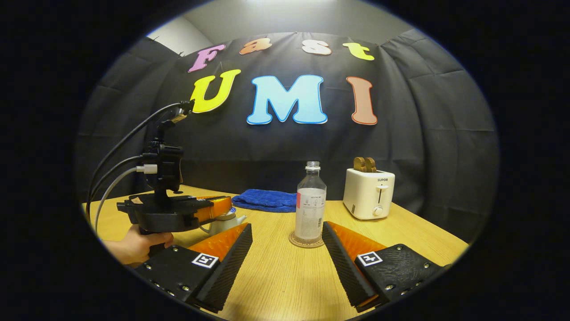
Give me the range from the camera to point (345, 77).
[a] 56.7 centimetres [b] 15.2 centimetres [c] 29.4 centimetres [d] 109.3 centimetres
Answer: [a]
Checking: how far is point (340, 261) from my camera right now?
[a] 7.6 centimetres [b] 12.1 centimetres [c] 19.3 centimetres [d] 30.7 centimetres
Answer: [a]
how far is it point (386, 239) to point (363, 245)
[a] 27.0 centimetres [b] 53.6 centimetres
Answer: [a]
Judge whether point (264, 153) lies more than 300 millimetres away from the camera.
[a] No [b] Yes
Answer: [b]
